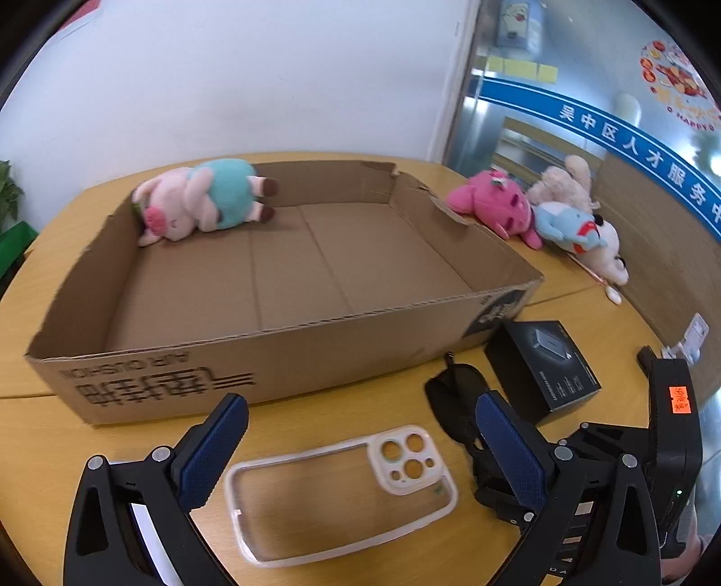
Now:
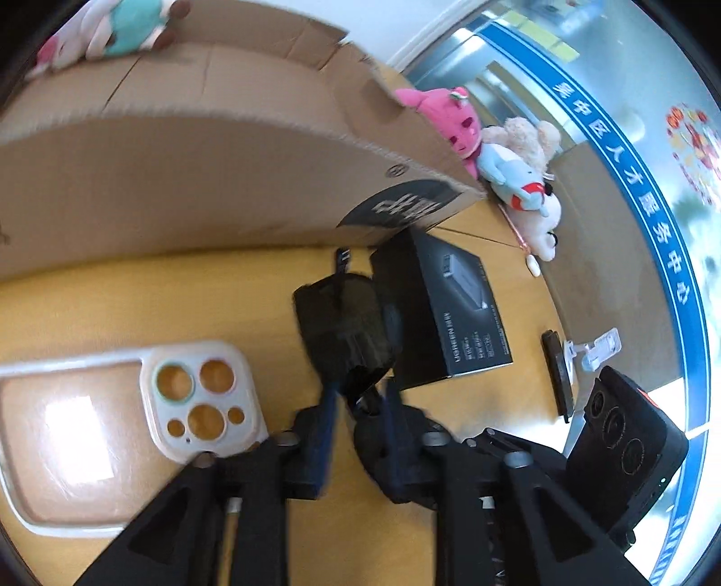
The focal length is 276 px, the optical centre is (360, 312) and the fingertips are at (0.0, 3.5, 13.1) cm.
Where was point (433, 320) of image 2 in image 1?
[534, 380]
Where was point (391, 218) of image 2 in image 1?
[491, 322]
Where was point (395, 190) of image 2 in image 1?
[487, 308]
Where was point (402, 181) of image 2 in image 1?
[490, 303]
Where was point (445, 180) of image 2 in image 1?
[515, 289]
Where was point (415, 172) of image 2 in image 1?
[495, 295]
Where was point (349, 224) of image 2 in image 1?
[468, 335]
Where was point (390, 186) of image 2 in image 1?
[483, 309]
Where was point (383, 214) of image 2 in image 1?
[485, 323]
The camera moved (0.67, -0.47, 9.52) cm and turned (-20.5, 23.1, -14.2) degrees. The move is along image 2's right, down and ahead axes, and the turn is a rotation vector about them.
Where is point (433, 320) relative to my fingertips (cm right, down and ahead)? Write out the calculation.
Match in image 1: (534, 380)
Lens distortion: too large to triangulate
Depth by eye ≈ 15.4 cm
Right of the camera = (x − centre x) × depth ÷ focal length = (433 − 360) × 15.4 ÷ 276 = 4.1 cm
Down from the camera = (y − centre y) × depth ÷ focal length = (320 − 312) × 15.4 ÷ 276 = 0.4 cm
Offset = (right, down, depth) − fingertips = (4.1, 0.4, 15.4) − (0.0, 3.5, 13.1) = (4.1, -3.1, 2.3) cm
Between the fingers? no
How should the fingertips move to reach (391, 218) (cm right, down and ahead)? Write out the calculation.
Match in image 1: (491, 322)
Lens distortion: too large to triangulate
Depth by eye ≈ 16.5 cm
Right of the camera ≈ 1.9 cm
Down from the camera ≈ -5.9 cm
Offset = (right, down, depth) − fingertips = (1.9, -5.9, 16.5) − (0.0, 3.5, 13.1) = (1.9, -9.4, 3.4) cm
Between the fingers? no
